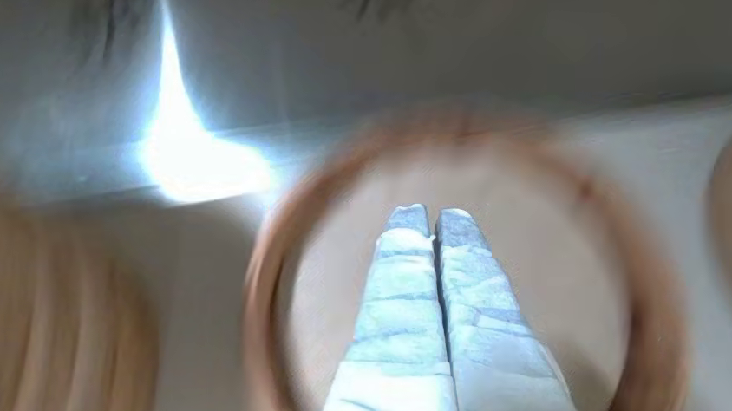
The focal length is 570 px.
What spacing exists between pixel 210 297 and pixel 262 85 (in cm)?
18.3

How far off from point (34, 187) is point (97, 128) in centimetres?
6.9

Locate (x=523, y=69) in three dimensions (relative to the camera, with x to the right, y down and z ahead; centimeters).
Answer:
(13.1, -11.2, 47.0)

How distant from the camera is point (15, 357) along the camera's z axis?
258 mm

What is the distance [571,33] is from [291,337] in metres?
0.340

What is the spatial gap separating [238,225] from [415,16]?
0.770 ft

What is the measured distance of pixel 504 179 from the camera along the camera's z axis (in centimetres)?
40.2

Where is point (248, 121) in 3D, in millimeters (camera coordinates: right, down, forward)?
(-97, -68, 472)

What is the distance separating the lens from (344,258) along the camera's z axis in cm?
39.4

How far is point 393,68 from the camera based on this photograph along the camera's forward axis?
18.88 inches

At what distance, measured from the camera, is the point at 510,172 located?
15.81 inches

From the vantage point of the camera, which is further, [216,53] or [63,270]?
[216,53]

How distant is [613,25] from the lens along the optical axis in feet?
1.579

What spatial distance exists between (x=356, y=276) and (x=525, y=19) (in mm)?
270

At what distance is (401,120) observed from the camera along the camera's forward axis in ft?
1.514

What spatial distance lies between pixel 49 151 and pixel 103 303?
0.189 m

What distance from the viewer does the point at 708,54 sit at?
0.470 meters

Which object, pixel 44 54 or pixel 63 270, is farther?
pixel 44 54

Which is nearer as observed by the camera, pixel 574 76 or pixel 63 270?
pixel 63 270

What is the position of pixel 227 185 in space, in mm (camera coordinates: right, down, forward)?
(-110, -15, 453)

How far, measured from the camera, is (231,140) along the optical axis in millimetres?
467
